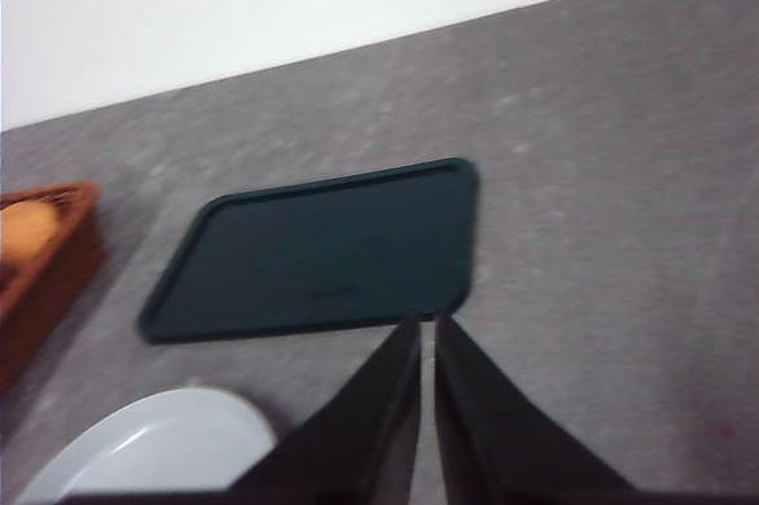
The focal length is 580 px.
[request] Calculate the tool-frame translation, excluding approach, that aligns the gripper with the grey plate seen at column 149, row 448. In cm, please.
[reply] The in-plane displacement from the gripper axis to the grey plate seen at column 149, row 448 amounts to 17.0 cm left and 20.7 cm down.
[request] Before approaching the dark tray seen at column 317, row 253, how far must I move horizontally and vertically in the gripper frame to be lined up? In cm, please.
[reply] In the gripper frame, pointing the fingers straight at the dark tray seen at column 317, row 253 calls for a shift of 8.4 cm left and 13.7 cm down.
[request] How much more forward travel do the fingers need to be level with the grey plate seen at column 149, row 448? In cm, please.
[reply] I'd say 17.7 cm.
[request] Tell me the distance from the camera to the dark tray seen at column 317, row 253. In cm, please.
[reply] The camera is 45.6 cm from the dark tray seen at column 317, row 253.
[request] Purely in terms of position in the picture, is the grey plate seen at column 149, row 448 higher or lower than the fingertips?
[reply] The grey plate seen at column 149, row 448 is lower in the picture.
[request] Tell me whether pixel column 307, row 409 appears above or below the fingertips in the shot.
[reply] Pixel column 307, row 409 appears below the fingertips in the shot.
